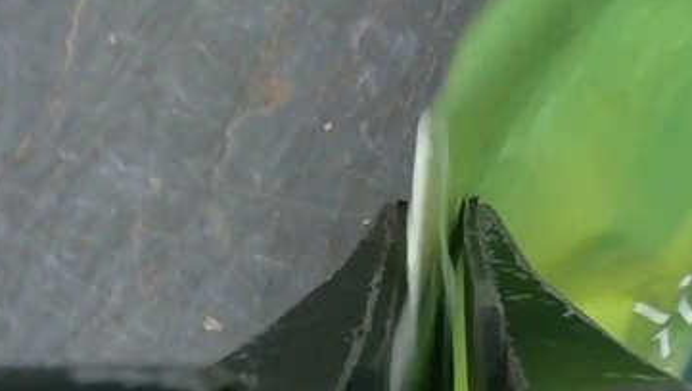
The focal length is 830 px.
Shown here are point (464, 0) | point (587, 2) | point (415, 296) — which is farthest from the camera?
point (464, 0)

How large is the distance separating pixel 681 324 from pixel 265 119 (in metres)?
0.300

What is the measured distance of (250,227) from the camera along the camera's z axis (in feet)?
1.477

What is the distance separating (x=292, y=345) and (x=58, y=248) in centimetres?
41.7

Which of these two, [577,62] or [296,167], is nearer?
[577,62]

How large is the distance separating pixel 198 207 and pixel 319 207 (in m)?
0.067

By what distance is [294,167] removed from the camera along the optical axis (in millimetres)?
451

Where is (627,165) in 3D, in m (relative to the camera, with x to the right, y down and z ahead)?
(0.059, -0.006, 0.167)

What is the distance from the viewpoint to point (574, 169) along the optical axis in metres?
0.161

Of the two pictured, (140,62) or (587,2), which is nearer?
(587,2)

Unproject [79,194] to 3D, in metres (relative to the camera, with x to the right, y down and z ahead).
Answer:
(-0.146, -0.002, 0.481)

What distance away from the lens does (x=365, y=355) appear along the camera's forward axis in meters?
0.085

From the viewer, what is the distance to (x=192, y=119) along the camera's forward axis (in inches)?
18.60

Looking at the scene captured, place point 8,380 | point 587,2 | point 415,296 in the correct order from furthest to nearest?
point 587,2 → point 415,296 → point 8,380

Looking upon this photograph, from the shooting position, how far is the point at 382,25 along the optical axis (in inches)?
17.91

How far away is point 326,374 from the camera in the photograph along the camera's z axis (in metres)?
0.080

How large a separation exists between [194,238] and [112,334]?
2.54 inches

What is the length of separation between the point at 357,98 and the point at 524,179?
0.298 m

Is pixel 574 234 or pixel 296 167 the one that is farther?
pixel 296 167

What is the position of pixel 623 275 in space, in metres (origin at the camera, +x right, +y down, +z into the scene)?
(0.060, 0.017, 0.176)

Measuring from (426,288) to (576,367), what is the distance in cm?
4.5

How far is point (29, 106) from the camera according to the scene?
0.502 metres

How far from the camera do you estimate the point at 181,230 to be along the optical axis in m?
0.461
